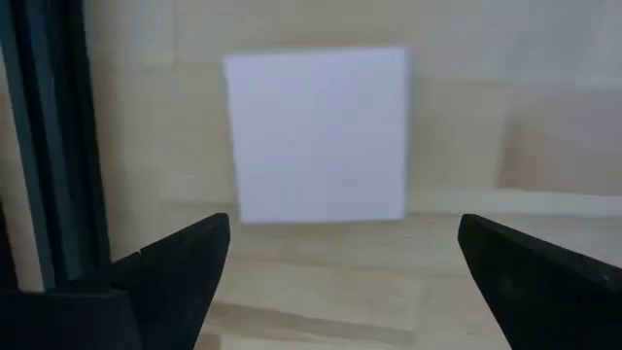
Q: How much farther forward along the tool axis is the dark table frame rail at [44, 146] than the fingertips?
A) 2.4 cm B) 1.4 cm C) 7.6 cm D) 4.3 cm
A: D
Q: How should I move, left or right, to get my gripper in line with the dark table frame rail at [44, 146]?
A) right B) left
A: B
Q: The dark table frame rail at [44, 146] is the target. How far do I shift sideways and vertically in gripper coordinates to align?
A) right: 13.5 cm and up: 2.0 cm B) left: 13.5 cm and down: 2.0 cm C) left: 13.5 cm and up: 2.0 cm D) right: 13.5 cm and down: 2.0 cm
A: C
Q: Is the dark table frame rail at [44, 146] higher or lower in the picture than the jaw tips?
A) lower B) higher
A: B
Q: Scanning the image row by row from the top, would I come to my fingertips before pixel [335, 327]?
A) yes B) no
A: A
